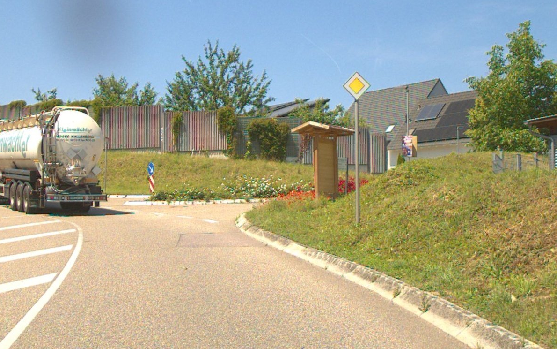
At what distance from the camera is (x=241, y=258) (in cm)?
1340

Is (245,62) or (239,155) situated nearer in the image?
(239,155)

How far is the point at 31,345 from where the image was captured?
6.60m

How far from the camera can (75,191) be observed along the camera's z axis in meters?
27.3

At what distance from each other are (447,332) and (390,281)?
95.6 inches

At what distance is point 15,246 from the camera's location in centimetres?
1577

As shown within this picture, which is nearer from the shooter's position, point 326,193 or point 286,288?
point 286,288

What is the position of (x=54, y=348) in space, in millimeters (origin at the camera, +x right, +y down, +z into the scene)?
(-1952, 1445, 6490)

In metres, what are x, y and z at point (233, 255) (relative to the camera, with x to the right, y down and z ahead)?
(-0.84, 1.42, 13.95)

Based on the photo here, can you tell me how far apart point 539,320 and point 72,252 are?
399 inches

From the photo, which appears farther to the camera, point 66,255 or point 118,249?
point 118,249

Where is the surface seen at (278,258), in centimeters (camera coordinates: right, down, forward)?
(-1, 141, 1336)

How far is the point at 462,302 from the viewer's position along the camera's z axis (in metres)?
7.96

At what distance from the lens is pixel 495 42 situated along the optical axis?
36.4 metres

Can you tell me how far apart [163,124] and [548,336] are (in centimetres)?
4820

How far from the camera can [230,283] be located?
10.4 metres

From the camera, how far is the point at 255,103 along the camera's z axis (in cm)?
5788

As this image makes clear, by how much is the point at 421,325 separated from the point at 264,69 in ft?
164

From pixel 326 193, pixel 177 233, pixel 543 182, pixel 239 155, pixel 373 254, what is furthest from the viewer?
pixel 239 155

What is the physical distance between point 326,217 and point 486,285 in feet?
33.0

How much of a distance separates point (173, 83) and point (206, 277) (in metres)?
47.3

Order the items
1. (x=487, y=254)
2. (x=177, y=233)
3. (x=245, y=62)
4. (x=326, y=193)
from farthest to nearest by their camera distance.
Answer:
(x=245, y=62), (x=326, y=193), (x=177, y=233), (x=487, y=254)

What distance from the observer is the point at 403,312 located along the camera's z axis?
820 cm
